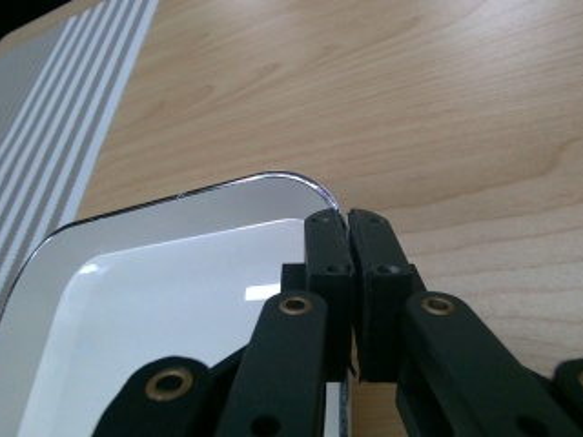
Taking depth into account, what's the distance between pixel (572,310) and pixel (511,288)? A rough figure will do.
2 centimeters
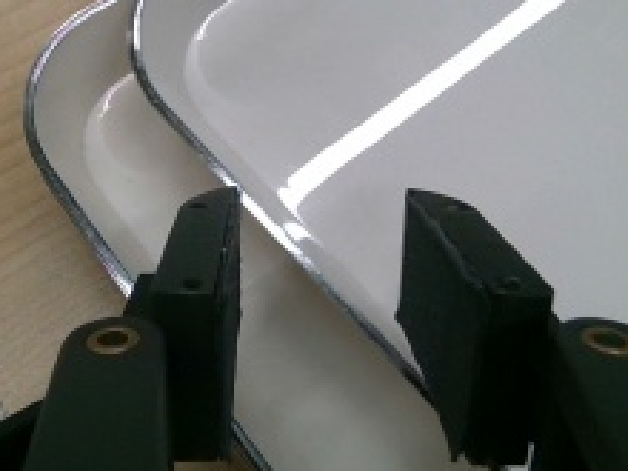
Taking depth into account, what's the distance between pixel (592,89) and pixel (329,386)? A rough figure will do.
10 centimeters
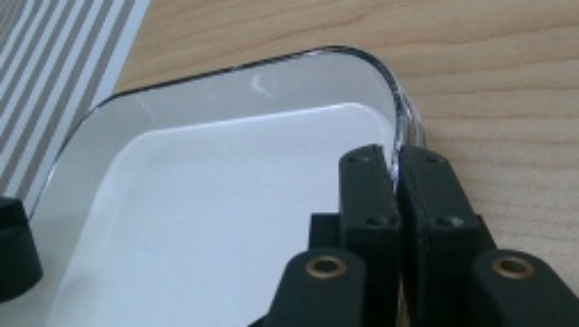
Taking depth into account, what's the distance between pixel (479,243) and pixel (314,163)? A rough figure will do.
9 centimeters
